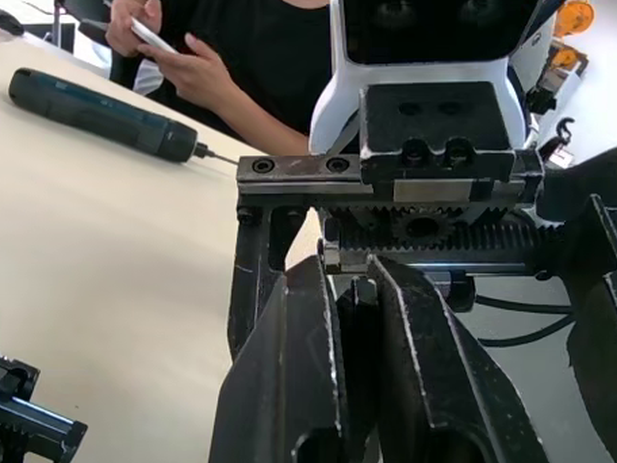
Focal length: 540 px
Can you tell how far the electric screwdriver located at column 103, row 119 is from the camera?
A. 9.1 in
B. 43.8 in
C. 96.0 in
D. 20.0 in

D.

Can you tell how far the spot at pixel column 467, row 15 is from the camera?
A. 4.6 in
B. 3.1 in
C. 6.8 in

A.

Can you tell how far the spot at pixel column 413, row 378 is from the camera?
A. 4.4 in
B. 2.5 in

B.

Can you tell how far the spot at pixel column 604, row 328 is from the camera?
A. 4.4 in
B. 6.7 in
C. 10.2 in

A.

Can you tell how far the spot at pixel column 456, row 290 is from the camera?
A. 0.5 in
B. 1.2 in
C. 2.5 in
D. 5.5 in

D.

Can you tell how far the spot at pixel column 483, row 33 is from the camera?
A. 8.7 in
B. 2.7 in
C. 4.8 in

C.

